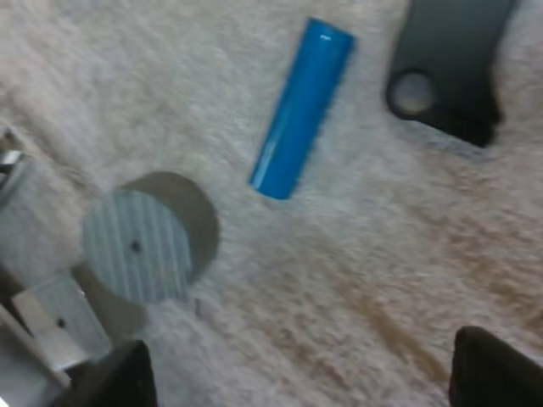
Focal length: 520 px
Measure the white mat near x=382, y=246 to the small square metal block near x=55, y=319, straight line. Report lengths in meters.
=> 0.146 m
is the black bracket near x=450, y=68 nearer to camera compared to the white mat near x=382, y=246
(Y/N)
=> Y
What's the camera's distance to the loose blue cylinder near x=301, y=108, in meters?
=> 0.184 m
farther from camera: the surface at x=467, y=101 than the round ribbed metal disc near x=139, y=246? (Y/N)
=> N
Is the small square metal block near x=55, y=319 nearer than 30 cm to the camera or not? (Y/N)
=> Y
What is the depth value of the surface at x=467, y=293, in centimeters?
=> 19.9 cm
